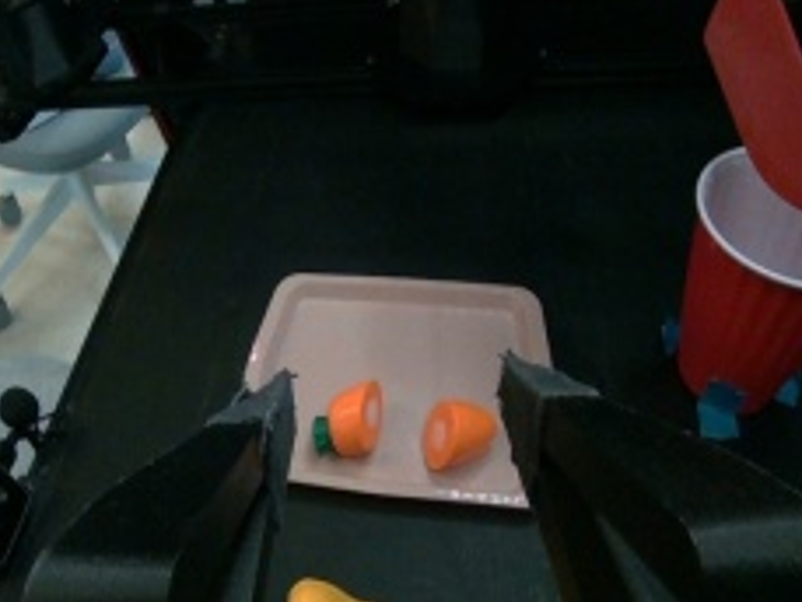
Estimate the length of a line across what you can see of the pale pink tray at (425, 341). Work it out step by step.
Actual span ~ 14.8 cm
Edges: (384, 495), (405, 282)
Span in pixels = sqrt((405 - 384)**2 + (495 - 282)**2) = 214 px
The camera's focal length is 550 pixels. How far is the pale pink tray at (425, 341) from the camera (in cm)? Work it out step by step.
Distance from the camera = focal length * actual span / span in pixels = 550 * 14.8 / 214 = 38.0 cm
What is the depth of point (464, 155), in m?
0.563
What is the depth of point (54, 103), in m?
0.689
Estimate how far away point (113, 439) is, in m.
0.386
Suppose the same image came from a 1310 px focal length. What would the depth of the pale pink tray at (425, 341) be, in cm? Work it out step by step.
Distance from the camera = focal length * actual span / span in pixels = 1310 * 14.8 / 214 = 90.6 cm
